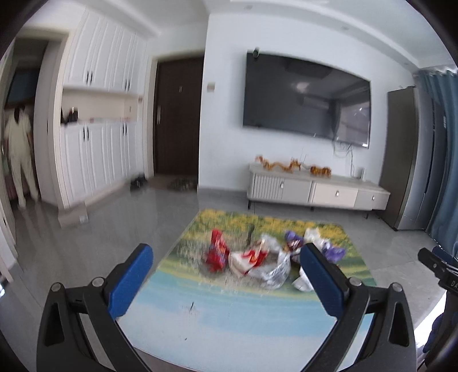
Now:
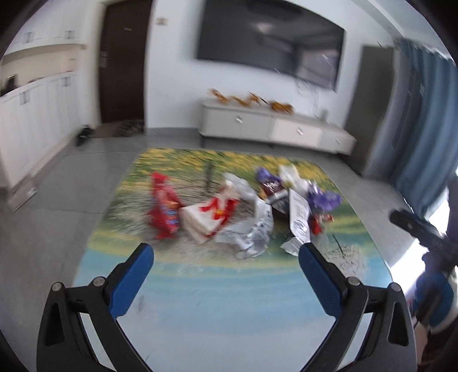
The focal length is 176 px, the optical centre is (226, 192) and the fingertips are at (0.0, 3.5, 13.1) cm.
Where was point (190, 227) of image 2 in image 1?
[233, 266]
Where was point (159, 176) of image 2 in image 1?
[215, 232]
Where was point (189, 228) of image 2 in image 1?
[233, 267]
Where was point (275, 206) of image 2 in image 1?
[294, 258]
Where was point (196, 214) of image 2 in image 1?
[238, 258]
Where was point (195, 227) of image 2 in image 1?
[236, 266]
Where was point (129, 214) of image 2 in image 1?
[191, 254]
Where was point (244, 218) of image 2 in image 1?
[270, 263]
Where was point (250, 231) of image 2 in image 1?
[272, 270]
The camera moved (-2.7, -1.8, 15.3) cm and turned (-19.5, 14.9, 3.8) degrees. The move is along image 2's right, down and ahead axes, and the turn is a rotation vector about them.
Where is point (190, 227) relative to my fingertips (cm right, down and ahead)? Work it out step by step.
In image 1: (233, 266)
Lens distortion: too large to triangulate
Depth by eye ≈ 27.3 cm
Right of the camera ≈ -5.7 cm
Down from the camera ≈ 5.6 cm
From the fingertips = (right, down, depth) − fingertips = (-5.7, 5.6, 27.3) − (0.0, 3.5, 13.1) = (-5.7, 2.1, 14.2) cm
If I closed now, would that point be between the fingertips? no
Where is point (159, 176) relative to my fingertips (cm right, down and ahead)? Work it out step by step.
In image 1: (215, 232)
Lens distortion: too large to triangulate
Depth by eye ≈ 25.1 cm
Right of the camera ≈ -10.2 cm
Down from the camera ≈ -2.5 cm
From the fingertips = (right, down, depth) − fingertips = (-10.2, -2.5, 25.1) − (0.0, 3.5, 13.1) = (-10.2, -6.0, 12.0) cm
If I closed now, would that point be between the fingertips? no
